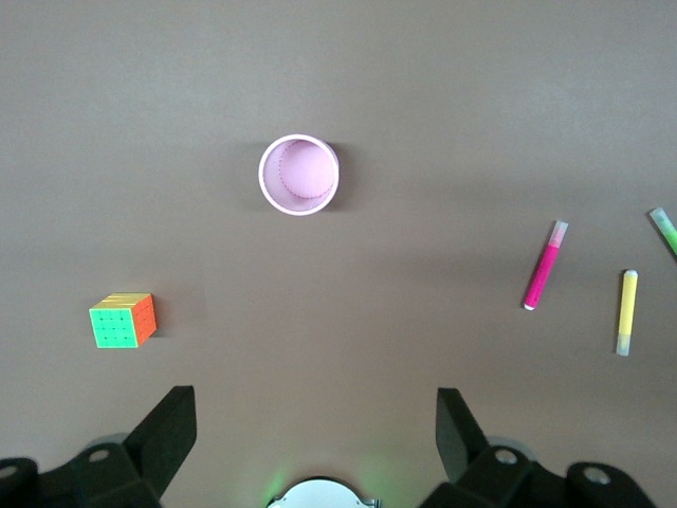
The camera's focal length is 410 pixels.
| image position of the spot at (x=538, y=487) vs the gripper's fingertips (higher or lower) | lower |
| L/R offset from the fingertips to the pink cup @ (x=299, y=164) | 2 in to the left |
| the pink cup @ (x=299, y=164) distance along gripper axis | 16 in |
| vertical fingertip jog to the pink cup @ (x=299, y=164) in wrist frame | 6 in up |
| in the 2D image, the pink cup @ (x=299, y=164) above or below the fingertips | above |
